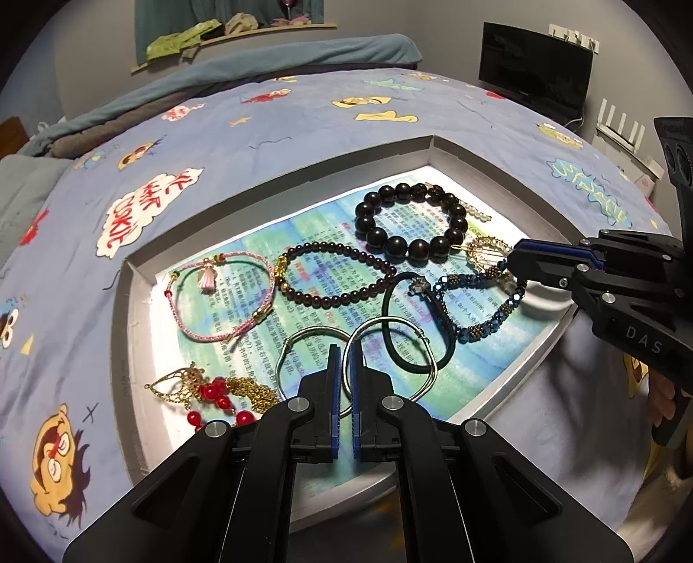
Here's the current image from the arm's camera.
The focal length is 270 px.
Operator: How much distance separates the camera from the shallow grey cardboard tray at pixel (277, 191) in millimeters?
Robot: Maybe 186 millimetres.
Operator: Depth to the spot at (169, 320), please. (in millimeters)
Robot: Somewhere near 149 millimetres.
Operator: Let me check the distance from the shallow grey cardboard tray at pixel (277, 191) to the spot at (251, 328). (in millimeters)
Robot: Close to 104 millimetres.
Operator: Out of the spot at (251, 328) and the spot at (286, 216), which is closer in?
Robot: The spot at (251, 328) sits closer.
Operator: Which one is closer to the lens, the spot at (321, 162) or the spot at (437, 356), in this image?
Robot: The spot at (437, 356) is nearer.
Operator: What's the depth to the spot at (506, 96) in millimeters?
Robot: Depth: 1056 millimetres.
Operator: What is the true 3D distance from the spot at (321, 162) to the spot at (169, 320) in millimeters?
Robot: Approximately 159 millimetres.
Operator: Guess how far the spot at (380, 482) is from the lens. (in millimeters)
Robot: Close to 75 millimetres.
